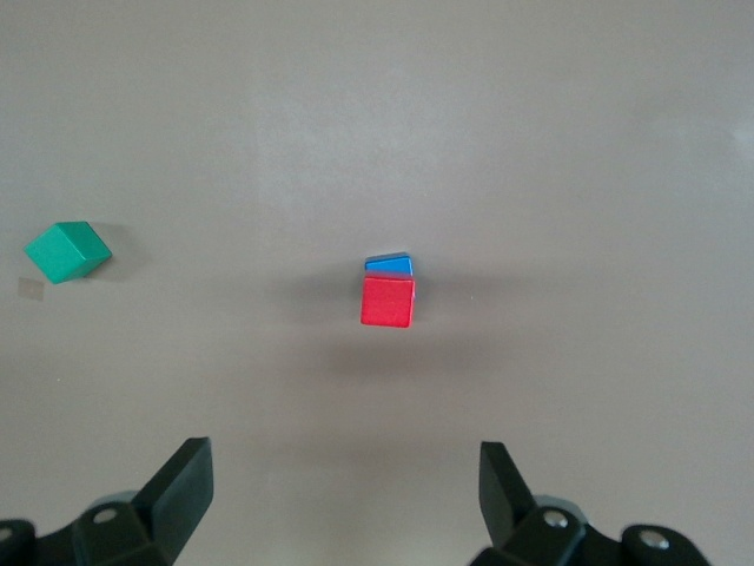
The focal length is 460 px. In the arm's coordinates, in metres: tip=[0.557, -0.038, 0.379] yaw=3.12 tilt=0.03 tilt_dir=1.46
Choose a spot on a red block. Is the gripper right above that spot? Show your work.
Red block: pixel (389, 291)
Going straight down, the gripper lands at: (366, 302)
Error right in the image ≈ 0.022 m
Error up in the image ≈ 0.010 m
Image right, in the arm's axes = (cos(yaw), sin(yaw)) = (cos(3.12), sin(3.12)) = (-1.000, 0.022)
Image up, in the arm's axes = (-sin(yaw), cos(yaw)) = (-0.022, -1.000)
Move = error right × image right + error up × image up = 0.022 × (-1.000, 0.022) + 0.010 × (-0.022, -1.000) = (-0.022, -0.010) m
Target = tip + move = (0.557, -0.038) + (-0.022, -0.010) = (0.535, -0.048) m
Length of the move = √((-0.022)² + (-0.010)²) = 0.024 m
Lined up (within 0.02 m)? 0.024 ≥ 0.02, so no
